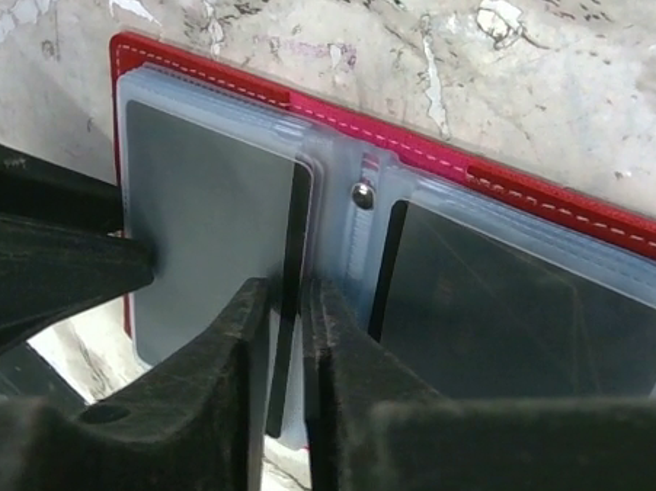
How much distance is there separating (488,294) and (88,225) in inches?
4.28

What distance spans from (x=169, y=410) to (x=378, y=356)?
3.5 cm

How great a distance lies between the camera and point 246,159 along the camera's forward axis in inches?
5.49

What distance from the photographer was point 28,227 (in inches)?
5.68

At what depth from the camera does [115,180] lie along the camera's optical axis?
0.190 meters

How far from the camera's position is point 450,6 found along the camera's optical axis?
111mm

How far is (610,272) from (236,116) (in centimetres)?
8.2

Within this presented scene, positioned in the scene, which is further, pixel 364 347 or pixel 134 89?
pixel 134 89

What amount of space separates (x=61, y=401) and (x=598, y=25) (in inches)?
10.43

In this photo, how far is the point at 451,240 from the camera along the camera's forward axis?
0.399 ft

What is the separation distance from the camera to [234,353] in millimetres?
96

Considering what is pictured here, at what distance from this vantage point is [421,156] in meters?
0.125

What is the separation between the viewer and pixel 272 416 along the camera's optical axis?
0.564 feet

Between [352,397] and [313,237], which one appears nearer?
[352,397]

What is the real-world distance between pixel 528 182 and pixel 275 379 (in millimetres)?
84

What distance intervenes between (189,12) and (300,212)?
5.5 cm

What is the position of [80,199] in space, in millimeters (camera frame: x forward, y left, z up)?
(164, 65, 12)

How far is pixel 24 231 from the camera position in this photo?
143 mm

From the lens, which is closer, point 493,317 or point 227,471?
point 227,471

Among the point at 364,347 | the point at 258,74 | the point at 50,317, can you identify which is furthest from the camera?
the point at 50,317

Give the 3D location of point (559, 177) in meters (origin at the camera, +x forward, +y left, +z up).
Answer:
(0.114, -0.042, 0.012)

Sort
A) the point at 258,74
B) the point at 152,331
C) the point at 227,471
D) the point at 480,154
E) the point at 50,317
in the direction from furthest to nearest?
the point at 152,331, the point at 50,317, the point at 258,74, the point at 480,154, the point at 227,471

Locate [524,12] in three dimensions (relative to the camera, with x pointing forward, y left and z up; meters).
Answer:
(0.105, -0.033, 0.039)
